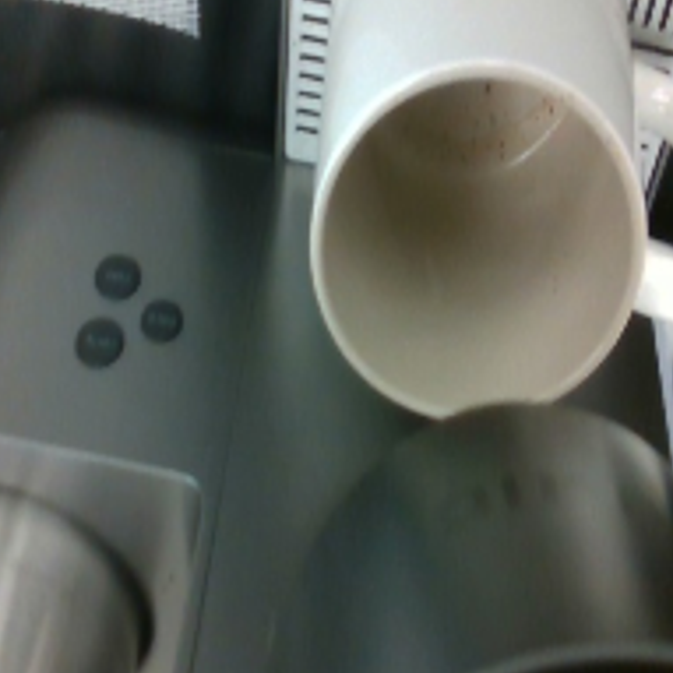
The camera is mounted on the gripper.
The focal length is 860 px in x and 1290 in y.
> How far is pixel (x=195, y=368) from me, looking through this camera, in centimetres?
That's 29.9 centimetres.
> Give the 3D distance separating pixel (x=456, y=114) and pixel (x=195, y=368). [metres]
I'd say 0.115 metres.
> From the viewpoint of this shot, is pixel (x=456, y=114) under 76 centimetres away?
Yep
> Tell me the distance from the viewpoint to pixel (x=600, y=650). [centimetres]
The depth is 11.0 centimetres.
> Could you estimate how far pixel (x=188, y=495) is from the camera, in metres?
It's about 0.280 metres away.
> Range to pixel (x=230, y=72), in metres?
0.362 metres.
